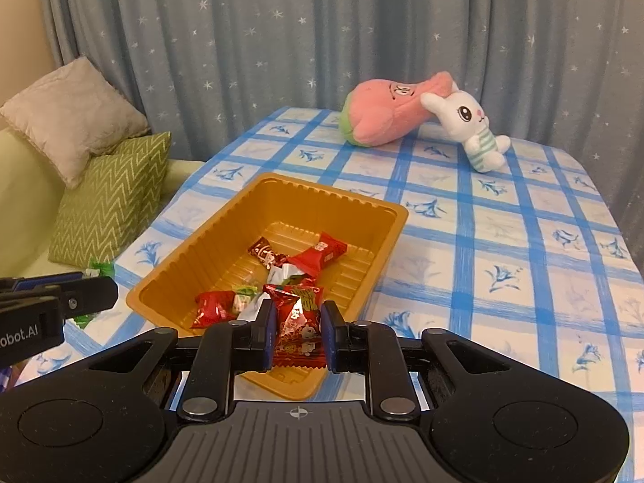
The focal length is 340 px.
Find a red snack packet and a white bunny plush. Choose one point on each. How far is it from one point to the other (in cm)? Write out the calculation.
Red snack packet: at (312, 260), depth ≈ 39.7 cm
White bunny plush: at (460, 114), depth ≈ 51.9 cm
Offset in the image plane ≈ 35.9 cm
Depth offset = 51.9 - 39.7 = 12.2 cm
Straight-line distance = √(offset in the image plane² + depth offset²) = √(35.9² + 12.2²) = 37.9 cm
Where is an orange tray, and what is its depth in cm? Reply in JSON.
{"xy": [285, 209], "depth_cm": 47.9}
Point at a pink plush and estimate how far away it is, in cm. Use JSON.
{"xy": [380, 111], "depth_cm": 58.6}
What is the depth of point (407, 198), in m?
0.520
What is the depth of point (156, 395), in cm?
6.7
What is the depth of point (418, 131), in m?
0.735
